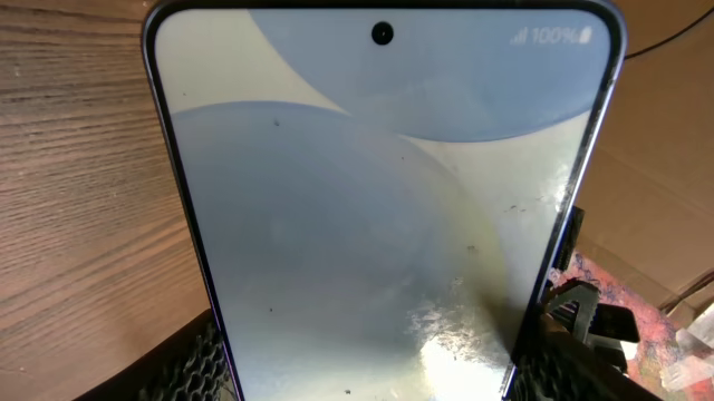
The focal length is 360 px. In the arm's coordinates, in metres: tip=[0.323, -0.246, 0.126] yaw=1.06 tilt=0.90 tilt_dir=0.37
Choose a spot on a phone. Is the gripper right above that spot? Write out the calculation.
Phone: at (380, 123)
Spot straight below the gripper: (354, 329)
Gap right in the picture ~ 0.018 m
Gap up in the picture ~ 0.054 m
Picture right, in the arm's axes = (cos(yaw), sin(yaw)) = (cos(1.06), sin(1.06)) = (0.489, 0.872)
Picture up, in the arm's axes = (-sin(yaw), cos(yaw)) = (-0.872, 0.489)
Move = gap right * picture right + gap up * picture up = 0.018 * (0.489, 0.872) + 0.054 * (-0.872, 0.489) = (-0.038, 0.042) m
Goal = tip + move = (0.323, -0.246) + (-0.038, 0.042) = (0.285, -0.204) m
Length of the move = sqrt((-0.038)**2 + 0.042**2) = 0.057 m
Lined up (within 0.02 m)? 0.057 >= 0.02, so no
